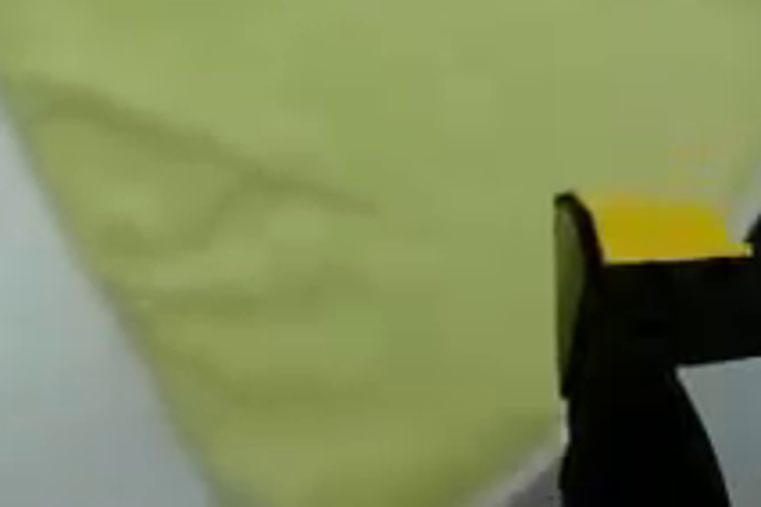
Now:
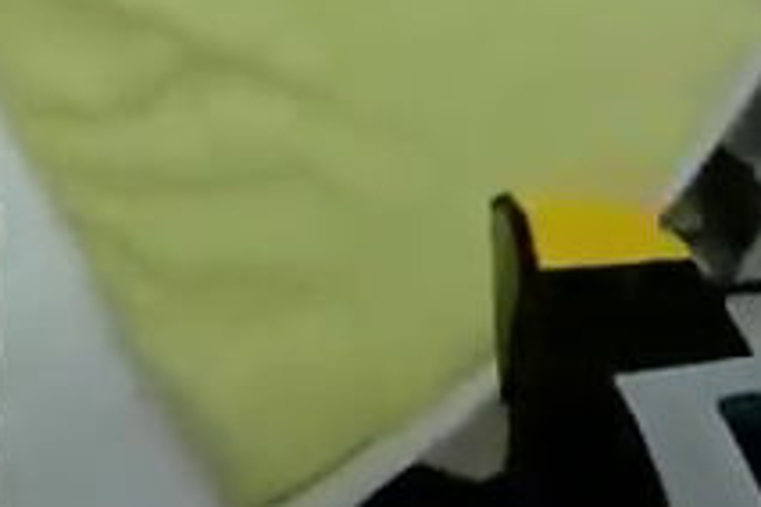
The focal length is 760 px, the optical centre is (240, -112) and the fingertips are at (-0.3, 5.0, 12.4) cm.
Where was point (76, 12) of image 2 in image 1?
[135, 144]
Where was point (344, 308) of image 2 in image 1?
[400, 407]
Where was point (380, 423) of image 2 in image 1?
[439, 503]
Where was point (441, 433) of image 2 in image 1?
[506, 498]
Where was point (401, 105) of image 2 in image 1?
[449, 209]
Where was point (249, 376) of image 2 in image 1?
[312, 475]
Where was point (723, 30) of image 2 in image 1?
out of view
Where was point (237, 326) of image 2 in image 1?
[301, 431]
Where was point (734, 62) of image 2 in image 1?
out of view
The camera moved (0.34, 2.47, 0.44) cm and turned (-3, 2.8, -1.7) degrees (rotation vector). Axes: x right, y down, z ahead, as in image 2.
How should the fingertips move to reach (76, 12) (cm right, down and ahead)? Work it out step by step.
Same point in image 1: (135, 144)
Lens distortion: too large to triangulate
Depth by eye ≈ 19.6 cm
Right of the camera = (x − centre x) × depth ÷ focal length = (76 − 240) × 19.6 ÷ 760 = -4.2 cm
Down from the camera = (y − centre y) × depth ÷ focal length = (12 − (-112)) × 19.6 ÷ 760 = 3.2 cm
From the fingertips = (right, down, depth) − fingertips = (-4.2, 3.2, 19.6) − (-0.3, 5.0, 12.4) = (-3.9, -1.8, 7.2) cm
Would the fingertips close on that exact spot? no
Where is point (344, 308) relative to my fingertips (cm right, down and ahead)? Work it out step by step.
Same point in image 1: (400, 407)
Lens distortion: too large to triangulate
Depth by eye ≈ 16.0 cm
Right of the camera ≈ 2.5 cm
Down from the camera ≈ 10.0 cm
From the fingertips = (right, down, depth) − fingertips = (2.5, 10.0, 16.0) − (-0.3, 5.0, 12.4) = (2.8, 5.0, 3.6) cm
Would the fingertips close on that exact spot? no
